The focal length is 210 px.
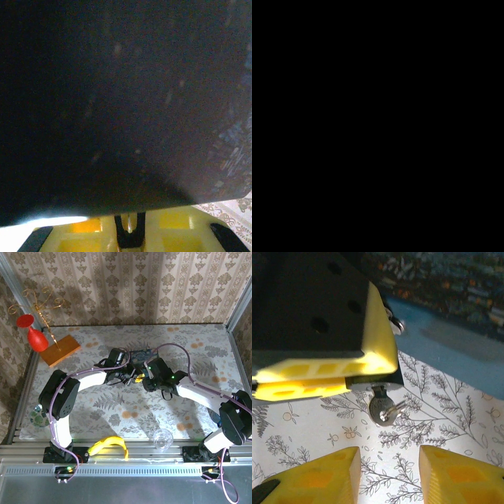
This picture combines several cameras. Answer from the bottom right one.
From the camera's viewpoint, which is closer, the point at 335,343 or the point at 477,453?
the point at 335,343

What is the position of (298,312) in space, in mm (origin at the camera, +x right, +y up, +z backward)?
(-24, 20, -64)

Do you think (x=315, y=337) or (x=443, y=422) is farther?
(x=443, y=422)

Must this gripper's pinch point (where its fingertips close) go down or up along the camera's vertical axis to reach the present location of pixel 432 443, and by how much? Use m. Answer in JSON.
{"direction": "down", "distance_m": 0.022}

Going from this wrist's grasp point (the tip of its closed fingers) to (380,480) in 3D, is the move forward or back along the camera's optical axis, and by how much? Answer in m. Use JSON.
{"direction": "forward", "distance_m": 0.086}

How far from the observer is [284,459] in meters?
0.195

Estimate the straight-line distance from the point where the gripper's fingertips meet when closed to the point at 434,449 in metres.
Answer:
0.021

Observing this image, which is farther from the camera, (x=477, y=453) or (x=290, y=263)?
(x=477, y=453)

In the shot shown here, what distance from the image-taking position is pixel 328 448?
0.190 m

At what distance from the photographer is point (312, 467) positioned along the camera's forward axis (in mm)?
72

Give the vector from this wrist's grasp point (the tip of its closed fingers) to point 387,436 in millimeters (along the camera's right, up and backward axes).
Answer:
(3, -17, -91)

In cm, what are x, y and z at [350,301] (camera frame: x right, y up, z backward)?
(-1.0, 2.8, -7.6)

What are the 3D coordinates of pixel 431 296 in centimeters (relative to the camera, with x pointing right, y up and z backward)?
(2.3, 3.6, -8.8)

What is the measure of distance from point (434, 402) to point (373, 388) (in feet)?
0.318

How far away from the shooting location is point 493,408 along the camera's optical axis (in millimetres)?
175

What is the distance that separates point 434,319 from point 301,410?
0.520 ft

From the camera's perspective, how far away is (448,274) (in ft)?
0.289

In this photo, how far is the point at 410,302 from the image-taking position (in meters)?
0.091

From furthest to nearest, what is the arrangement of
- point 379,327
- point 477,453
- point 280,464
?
1. point 280,464
2. point 477,453
3. point 379,327

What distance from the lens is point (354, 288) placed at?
0.079 m

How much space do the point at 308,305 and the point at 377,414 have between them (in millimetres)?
59

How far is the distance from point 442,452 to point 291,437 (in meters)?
0.161

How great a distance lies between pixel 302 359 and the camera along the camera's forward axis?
64mm

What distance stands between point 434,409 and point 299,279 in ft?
0.492

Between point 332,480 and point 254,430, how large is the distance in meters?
0.175

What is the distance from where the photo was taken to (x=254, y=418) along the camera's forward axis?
0.205 m

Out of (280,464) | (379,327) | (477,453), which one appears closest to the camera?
(379,327)
